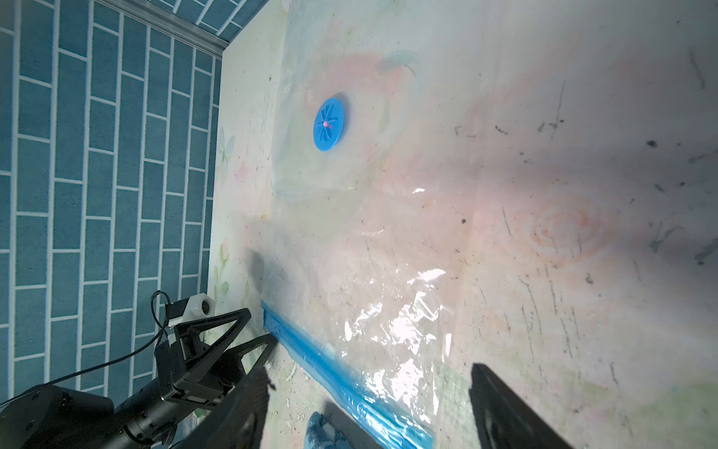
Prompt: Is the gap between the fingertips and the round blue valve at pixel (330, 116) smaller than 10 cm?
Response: no

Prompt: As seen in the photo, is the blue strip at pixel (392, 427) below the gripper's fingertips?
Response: yes

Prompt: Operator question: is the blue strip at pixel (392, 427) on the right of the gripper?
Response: yes

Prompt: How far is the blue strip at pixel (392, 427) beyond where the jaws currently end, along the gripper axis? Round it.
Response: approximately 6 cm

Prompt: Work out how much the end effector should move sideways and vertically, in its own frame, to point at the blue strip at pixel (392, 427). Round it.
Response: right by 2 cm, down by 14 cm

